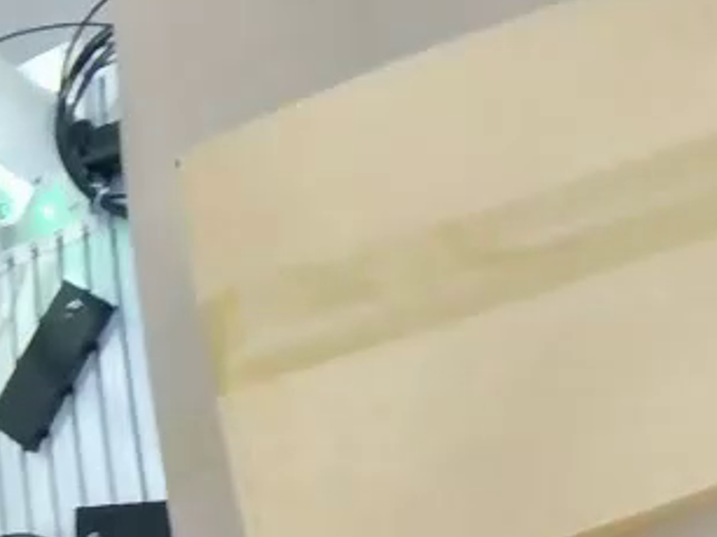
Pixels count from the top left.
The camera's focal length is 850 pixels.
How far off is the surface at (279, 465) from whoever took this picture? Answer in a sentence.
The range from the camera to the surface at (279, 465) is 35.5 cm.

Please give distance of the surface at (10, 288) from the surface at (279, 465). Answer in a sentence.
The distance of the surface at (10, 288) from the surface at (279, 465) is about 51.7 cm.

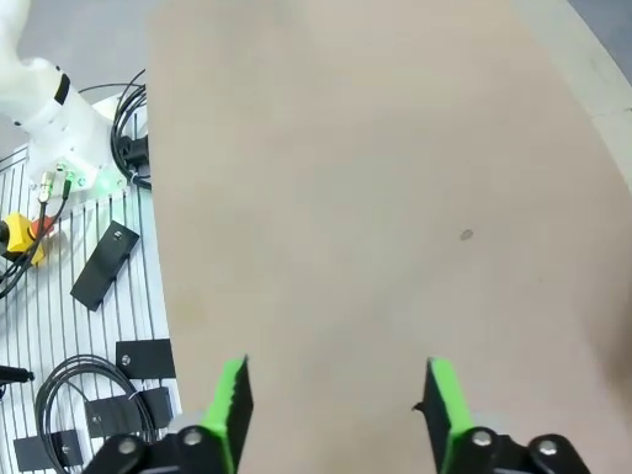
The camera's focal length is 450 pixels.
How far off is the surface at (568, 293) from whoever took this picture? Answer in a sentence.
The range from the camera to the surface at (568, 293) is 43.1 cm.

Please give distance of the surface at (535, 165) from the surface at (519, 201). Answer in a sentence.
The distance of the surface at (535, 165) from the surface at (519, 201) is about 5.8 cm.

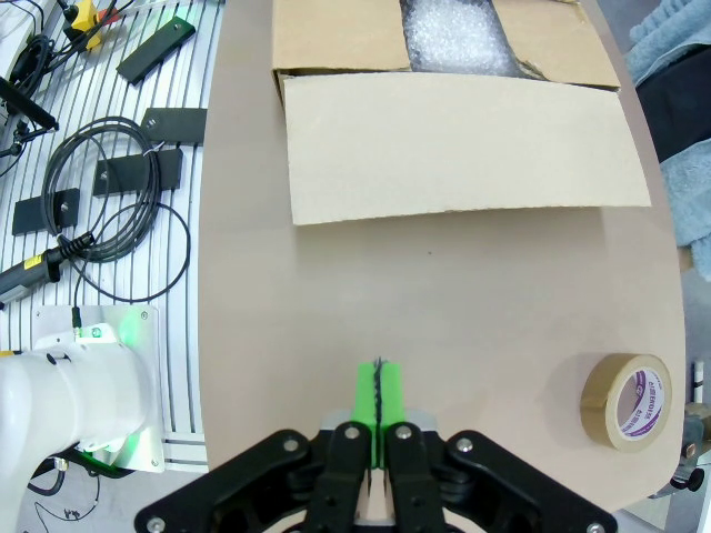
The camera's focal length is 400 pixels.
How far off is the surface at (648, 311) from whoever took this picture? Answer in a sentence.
The range from the camera to the surface at (648, 311) is 40.0 cm.

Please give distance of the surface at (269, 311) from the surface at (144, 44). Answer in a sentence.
The distance of the surface at (269, 311) from the surface at (144, 44) is about 55.9 cm.

